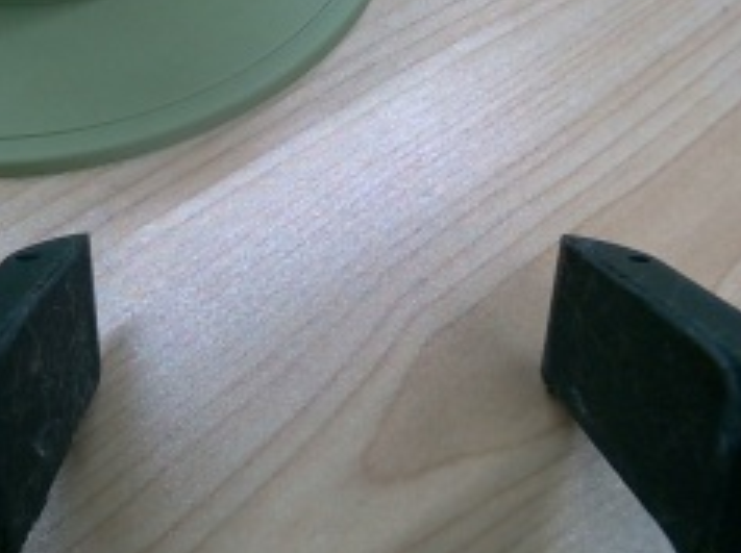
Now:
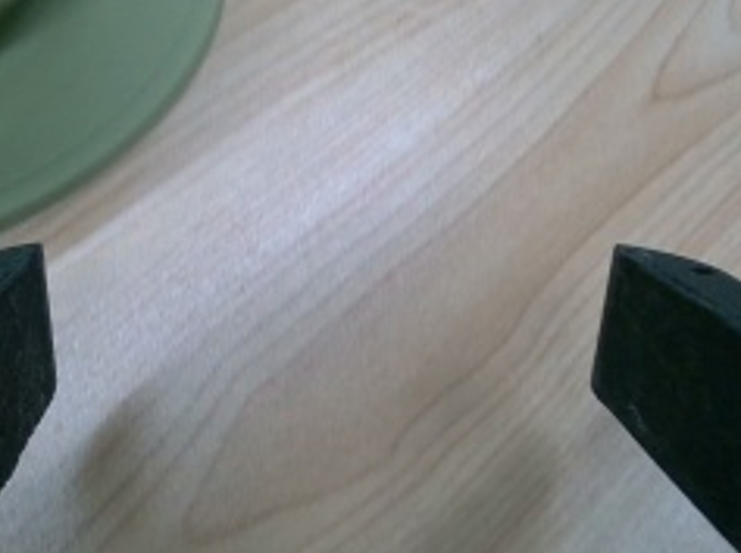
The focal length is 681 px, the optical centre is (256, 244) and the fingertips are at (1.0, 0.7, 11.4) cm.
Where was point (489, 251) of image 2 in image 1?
[680, 217]
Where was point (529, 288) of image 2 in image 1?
[724, 258]
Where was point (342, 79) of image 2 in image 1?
[517, 31]
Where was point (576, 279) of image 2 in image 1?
out of view
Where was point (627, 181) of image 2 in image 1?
out of view
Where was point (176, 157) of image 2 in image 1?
[346, 91]
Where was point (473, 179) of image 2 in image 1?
[661, 143]
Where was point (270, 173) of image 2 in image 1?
[445, 116]
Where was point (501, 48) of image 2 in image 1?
[685, 16]
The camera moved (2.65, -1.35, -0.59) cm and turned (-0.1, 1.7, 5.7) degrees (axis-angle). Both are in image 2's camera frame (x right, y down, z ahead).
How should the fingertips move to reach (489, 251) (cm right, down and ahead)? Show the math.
Same point in image 1: (680, 217)
Lens distortion: small
Without the rotation = (680, 217) rotated by (0.1, -1.7, -5.7) degrees = (648, 176)
Parallax in x = 648 - 489 = 159 px
Pixels from centre = 648 - 256 = 392 px
Depth = (focal length · move right - pixels from centre · move ahead) / parallax = (681 · 2.65 - 392 · (-0.59)) / 159 = (1804.65 - (-231.28)) / 159 = 2035.93 / 159 = 12.8 cm
Right of the camera = (x - centre x) · depth / focal length = (489 - 256) · 12.8 / 681 = 4.4 cm
Down from the camera = (y - centre y) · depth / focal length = (251 - 244) · 12.8 / 681 = 0.1 cm
From the fingertips = (right, down, depth) - fingertips = (4.4, 0.1, 12.8) - (1.0, 0.7, 11.4) = (3.4, -0.6, 1.4) cm
If I closed now, would that point be between the fingertips? no
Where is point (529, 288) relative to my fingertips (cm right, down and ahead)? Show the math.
Same point in image 1: (724, 258)
Lens distortion: small
Without the rotation = (724, 258) rotated by (0.1, -1.7, -5.7) degrees = (694, 212)
Parallax in x = 694 - 529 = 165 px
Pixels from centre = 694 - 256 = 438 px
Depth = (focal length · move right - pixels from centre · move ahead) / parallax = (681 · 2.65 - 438 · (-0.59)) / 165 = (1804.65 - (-258.42)) / 165 = 2063.07 / 165 = 12.5 cm
Right of the camera = (x - centre x) · depth / focal length = (529 - 256) · 12.5 / 681 = 5.0 cm
Down from the camera = (y - centre y) · depth / focal length = (288 - 244) · 12.5 / 681 = 0.8 cm
From the fingertips = (right, down, depth) - fingertips = (5.0, 0.8, 12.5) - (1.0, 0.7, 11.4) = (4.0, 0.1, 1.1) cm
If I closed now, would that point be between the fingertips? maybe
